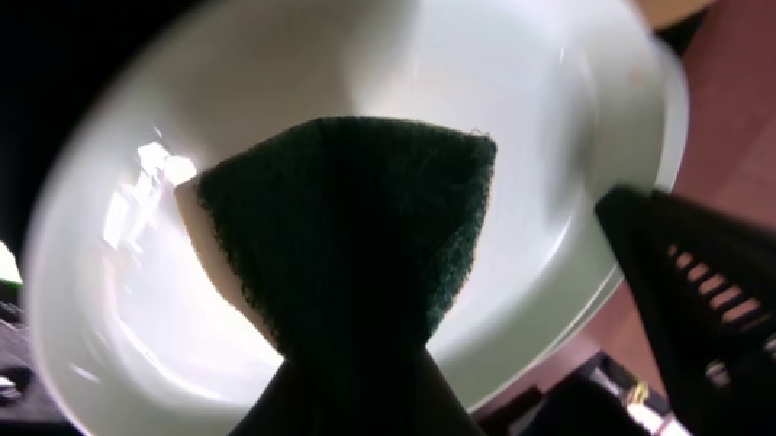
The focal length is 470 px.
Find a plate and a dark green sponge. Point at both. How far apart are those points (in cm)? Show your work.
Plate: at (450, 23), depth: about 12.5 cm
Dark green sponge: at (344, 206), depth: about 7.6 cm
Offset across the image: about 5.3 cm
Depth offset = 12.5 - 7.6 = 4.9 cm
Straight-line distance = sqrt(offset across the image^2 + depth offset^2) = sqrt(5.3^2 + 4.9^2) = 7.2 cm
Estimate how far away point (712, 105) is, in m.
0.435
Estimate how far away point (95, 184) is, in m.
0.104
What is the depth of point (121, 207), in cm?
11.2
